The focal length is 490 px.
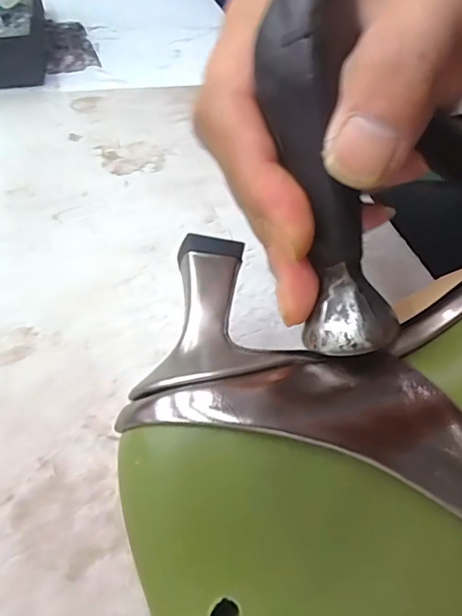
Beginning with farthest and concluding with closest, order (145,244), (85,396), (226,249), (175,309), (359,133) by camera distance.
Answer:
(145,244) > (175,309) > (85,396) > (226,249) > (359,133)

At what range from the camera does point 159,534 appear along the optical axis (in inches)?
5.22

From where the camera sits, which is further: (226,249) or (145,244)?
(145,244)

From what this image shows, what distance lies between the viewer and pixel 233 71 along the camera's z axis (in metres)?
0.141

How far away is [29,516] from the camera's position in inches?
6.48

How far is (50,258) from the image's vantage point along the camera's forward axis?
236 mm

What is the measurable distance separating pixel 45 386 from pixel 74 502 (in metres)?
0.048

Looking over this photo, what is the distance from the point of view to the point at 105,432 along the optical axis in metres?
0.185

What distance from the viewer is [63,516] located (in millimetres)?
166

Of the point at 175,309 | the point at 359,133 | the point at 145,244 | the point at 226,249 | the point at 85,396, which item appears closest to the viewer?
the point at 359,133

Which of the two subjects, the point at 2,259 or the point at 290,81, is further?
the point at 2,259

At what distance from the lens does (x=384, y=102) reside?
0.394 feet

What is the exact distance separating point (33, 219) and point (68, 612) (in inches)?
7.02

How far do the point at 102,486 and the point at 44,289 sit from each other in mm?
96

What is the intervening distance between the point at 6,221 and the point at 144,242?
0.237 feet

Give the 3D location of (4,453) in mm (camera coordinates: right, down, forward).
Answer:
(-81, 51, 177)

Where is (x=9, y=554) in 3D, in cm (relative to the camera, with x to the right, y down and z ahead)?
(-7.0, 7.7, 15.7)

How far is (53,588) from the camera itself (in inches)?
6.01

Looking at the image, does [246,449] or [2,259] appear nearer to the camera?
[246,449]

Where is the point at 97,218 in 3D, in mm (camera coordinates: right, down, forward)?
(-70, -47, 256)

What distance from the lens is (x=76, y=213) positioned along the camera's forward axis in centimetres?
25.7

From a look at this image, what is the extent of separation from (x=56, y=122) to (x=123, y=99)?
49mm

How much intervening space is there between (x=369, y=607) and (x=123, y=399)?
0.108 meters
